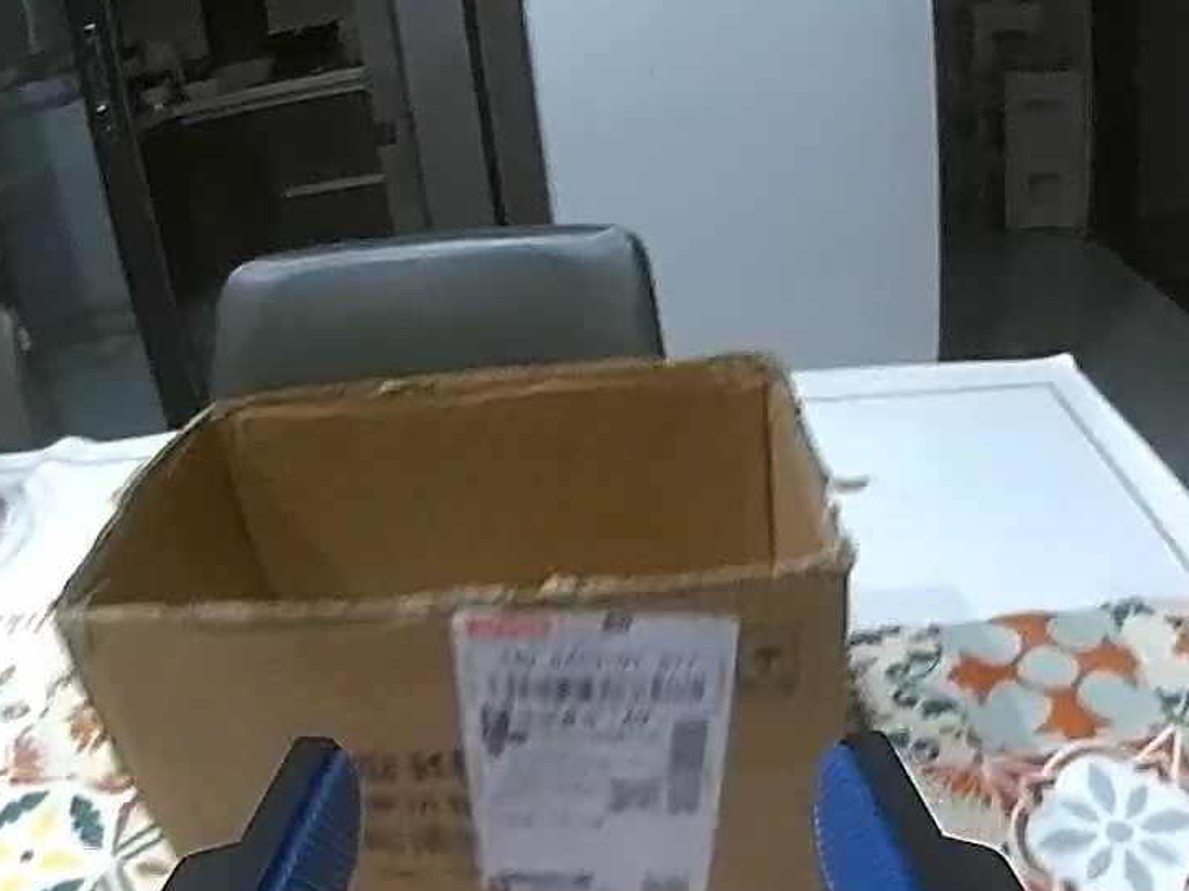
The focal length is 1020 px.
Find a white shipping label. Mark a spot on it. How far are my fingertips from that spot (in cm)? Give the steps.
Where the fingertips would meet: pixel (594, 768), depth ≈ 12.9 cm
White shipping label: pixel (592, 717), depth ≈ 27.2 cm
Forward = object depth - fingertip depth = 27.2 - 12.9 = 14.3 cm
Right of the fingertips ≈ 0.1 cm
Down from the fingertips ≈ 2.6 cm
Distance = √(forward² + right² + down²) = √(14.3² + 0.1² + 2.6²) = 14.5 cm
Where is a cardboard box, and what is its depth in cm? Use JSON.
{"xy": [620, 553], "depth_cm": 41.1}
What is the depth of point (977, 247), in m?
3.212
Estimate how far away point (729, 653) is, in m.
0.259
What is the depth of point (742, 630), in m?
0.255
